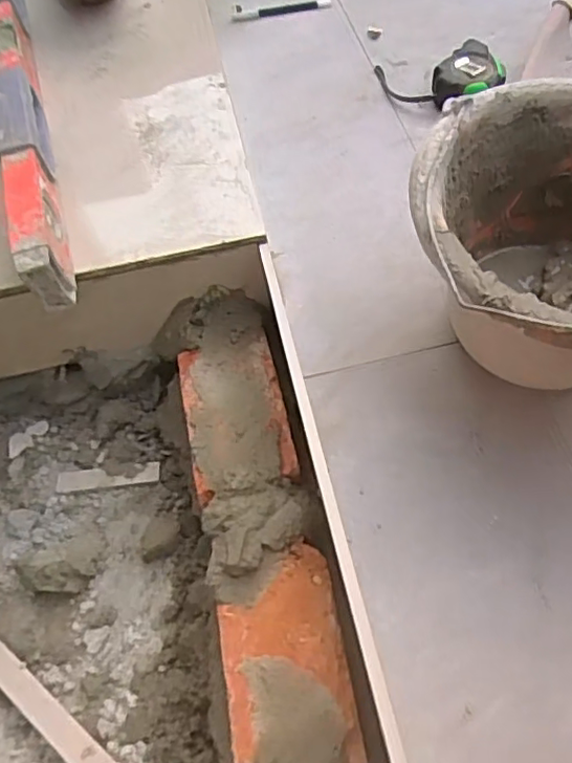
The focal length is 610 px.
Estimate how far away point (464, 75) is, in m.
0.729
